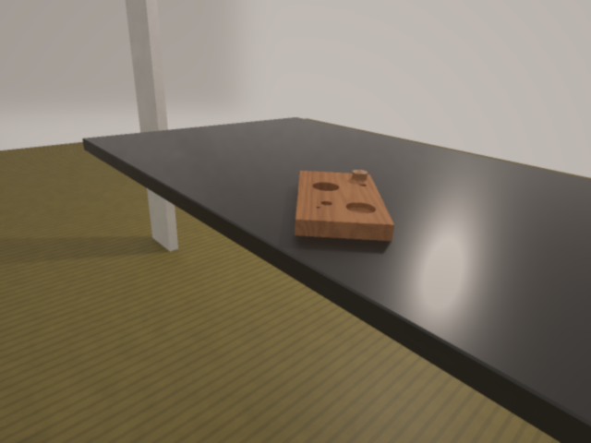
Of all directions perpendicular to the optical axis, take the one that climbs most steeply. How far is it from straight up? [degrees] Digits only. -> 24
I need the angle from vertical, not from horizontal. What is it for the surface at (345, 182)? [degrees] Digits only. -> 90
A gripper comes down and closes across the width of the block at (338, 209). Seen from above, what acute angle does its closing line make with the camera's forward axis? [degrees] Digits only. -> 88
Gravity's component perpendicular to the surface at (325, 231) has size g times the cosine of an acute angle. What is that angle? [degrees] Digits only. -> 90
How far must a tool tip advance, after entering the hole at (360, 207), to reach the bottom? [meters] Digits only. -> 0.008
